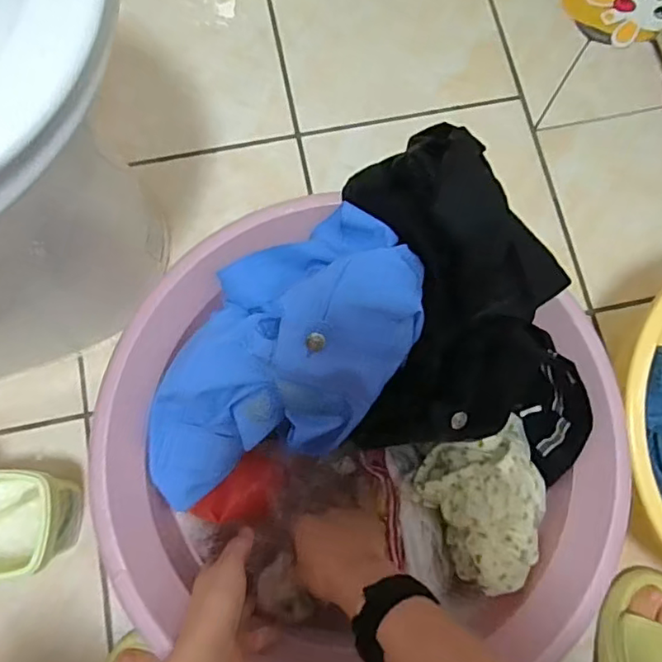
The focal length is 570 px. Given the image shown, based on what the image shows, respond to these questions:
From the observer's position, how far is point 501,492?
49.4cm

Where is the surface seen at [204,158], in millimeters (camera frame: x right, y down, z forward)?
(-161, -219, 730)

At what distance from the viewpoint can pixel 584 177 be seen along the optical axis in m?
0.736

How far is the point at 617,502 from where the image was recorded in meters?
0.479

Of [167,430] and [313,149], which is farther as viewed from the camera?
[313,149]

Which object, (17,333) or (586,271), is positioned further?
(17,333)

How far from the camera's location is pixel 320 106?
0.771 m

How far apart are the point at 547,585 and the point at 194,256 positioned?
423mm

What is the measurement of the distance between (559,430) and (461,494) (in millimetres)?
112

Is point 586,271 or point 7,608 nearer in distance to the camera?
point 7,608

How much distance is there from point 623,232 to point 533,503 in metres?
0.394

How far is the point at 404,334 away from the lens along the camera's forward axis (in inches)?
18.13

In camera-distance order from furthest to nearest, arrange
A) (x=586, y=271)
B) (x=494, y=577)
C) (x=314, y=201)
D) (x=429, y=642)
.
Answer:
(x=586, y=271), (x=314, y=201), (x=494, y=577), (x=429, y=642)

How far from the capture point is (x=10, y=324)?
0.809m

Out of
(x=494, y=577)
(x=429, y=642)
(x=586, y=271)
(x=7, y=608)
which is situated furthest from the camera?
(x=586, y=271)

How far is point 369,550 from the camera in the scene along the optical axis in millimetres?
469

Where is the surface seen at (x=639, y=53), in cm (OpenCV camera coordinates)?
(43.3, -39.0, 79.2)

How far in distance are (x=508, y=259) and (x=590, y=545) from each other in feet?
0.840

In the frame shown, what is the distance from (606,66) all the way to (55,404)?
0.851 metres

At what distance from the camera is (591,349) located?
19.97 inches

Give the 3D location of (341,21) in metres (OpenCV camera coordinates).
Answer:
(0.015, -0.437, 0.803)

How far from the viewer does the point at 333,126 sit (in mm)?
764

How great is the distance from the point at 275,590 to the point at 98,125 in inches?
24.29
